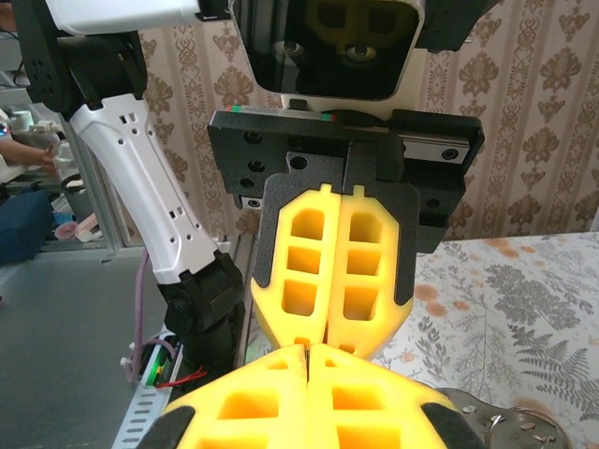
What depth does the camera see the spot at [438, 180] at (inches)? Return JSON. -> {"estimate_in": 5.8}
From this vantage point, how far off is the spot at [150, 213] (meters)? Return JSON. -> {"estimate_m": 0.372}
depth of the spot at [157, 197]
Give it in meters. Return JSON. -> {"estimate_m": 0.373}
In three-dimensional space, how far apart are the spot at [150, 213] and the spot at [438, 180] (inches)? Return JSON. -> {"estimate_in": 12.1}
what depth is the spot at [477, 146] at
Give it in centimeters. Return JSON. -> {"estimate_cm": 13.9}
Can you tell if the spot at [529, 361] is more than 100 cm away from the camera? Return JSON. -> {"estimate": false}
